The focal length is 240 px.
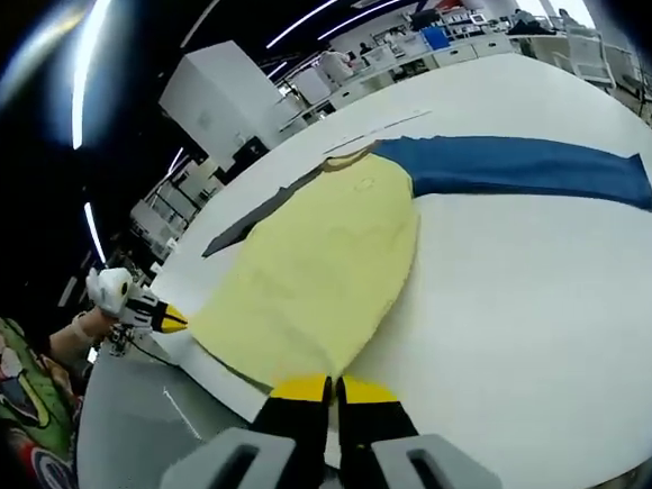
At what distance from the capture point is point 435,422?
3.82 inches

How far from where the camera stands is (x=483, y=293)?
134 mm

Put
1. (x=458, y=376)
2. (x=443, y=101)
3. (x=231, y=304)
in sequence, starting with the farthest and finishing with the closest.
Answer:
1. (x=443, y=101)
2. (x=231, y=304)
3. (x=458, y=376)

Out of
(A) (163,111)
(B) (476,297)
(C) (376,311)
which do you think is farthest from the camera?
(A) (163,111)

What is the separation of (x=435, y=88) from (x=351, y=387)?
730 mm

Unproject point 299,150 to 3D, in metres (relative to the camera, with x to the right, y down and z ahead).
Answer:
(-0.097, -0.348, 0.820)

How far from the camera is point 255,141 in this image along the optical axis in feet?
8.28

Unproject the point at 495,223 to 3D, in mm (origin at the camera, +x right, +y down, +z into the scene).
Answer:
(143, -21, 163)

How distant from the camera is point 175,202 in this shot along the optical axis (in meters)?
4.97

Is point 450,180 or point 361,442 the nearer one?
point 361,442

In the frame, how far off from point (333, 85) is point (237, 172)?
1583 mm

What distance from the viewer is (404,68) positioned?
3439 millimetres

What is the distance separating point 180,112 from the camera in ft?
8.10

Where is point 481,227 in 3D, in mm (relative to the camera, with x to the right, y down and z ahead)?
(132, -17, 170)

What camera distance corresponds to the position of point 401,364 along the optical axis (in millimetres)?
137

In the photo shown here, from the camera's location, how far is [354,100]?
2.01 meters

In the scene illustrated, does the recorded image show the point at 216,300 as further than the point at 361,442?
Yes

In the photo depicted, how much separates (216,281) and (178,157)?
19.027 ft

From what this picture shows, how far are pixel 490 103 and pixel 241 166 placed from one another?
9.374ft

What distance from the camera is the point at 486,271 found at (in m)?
0.14

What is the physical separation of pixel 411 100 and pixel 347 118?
27.9 centimetres

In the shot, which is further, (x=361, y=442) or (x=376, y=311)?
(x=376, y=311)

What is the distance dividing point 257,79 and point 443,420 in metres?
3.56
